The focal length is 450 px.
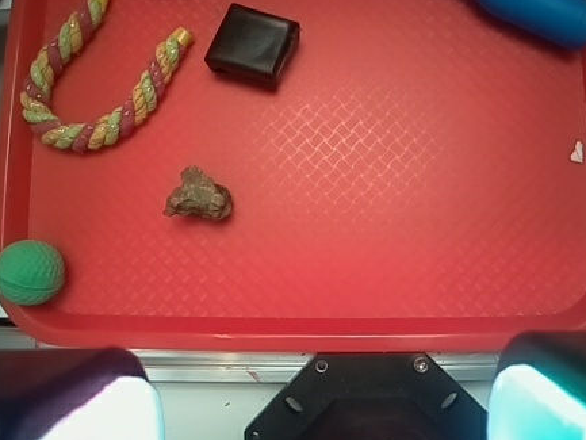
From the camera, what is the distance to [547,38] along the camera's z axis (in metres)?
0.294

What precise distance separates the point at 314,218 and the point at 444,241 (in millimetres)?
88

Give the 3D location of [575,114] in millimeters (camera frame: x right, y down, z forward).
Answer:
(197, -74, 296)

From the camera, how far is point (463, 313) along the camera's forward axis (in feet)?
0.953

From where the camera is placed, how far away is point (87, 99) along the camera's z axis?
318 mm

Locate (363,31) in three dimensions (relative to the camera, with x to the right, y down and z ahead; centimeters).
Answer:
(4.9, -13.2, 30.8)

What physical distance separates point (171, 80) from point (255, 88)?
0.061 m

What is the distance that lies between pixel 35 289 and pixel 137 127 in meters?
0.126

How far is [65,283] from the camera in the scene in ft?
1.024

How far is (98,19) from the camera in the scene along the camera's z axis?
31.7 cm

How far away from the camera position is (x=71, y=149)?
318mm

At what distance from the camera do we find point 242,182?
307mm

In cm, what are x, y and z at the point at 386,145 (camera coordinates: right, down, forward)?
(6.3, -5.1, 30.2)

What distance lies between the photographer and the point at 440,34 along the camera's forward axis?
0.304m

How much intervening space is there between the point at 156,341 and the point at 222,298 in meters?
0.050

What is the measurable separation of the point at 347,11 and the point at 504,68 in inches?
4.60

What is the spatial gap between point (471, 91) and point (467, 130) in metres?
0.028

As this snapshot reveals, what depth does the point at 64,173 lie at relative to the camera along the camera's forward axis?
1.043ft
